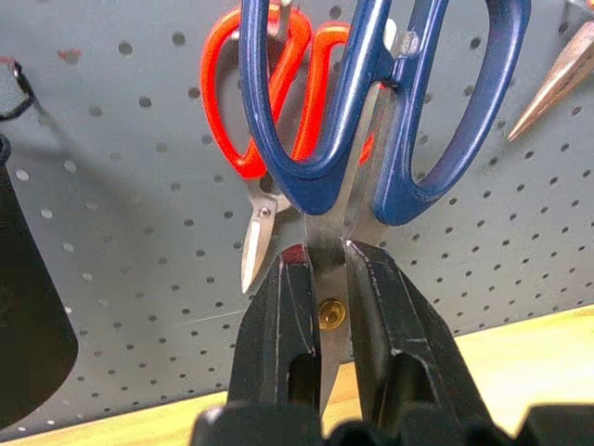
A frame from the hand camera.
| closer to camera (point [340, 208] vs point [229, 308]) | point [340, 208] |
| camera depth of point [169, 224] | 0.216 metres |
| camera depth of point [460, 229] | 0.250 metres |
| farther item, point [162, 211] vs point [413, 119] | point [162, 211] |
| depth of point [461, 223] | 0.247 metres |
